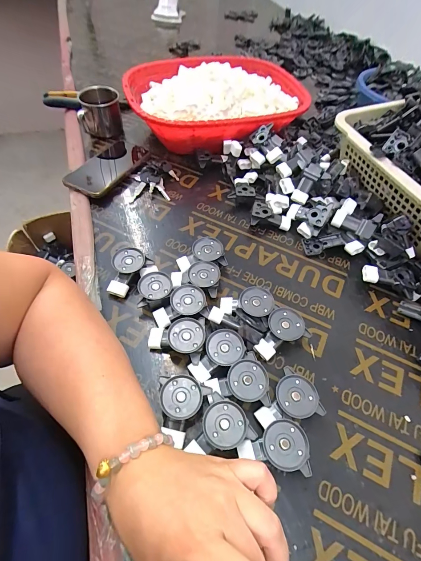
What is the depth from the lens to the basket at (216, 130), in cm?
62.4
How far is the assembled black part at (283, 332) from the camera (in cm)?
36.5
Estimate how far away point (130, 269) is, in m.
0.392
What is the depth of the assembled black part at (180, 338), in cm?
35.1
